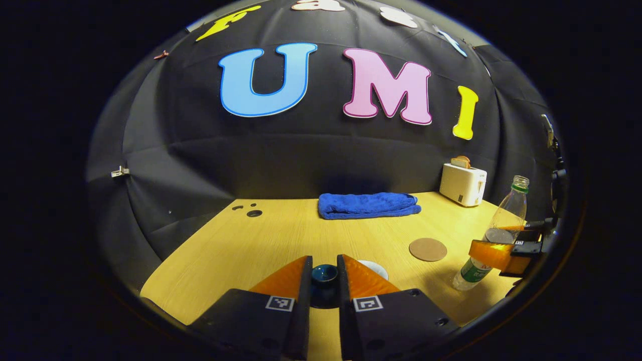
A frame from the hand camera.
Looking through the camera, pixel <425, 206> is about 54cm away.
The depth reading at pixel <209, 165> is 52cm.
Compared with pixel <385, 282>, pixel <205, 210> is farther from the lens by 49cm.
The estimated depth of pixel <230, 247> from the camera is 32cm.
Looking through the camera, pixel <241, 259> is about 29cm away.
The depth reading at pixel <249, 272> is 25cm.
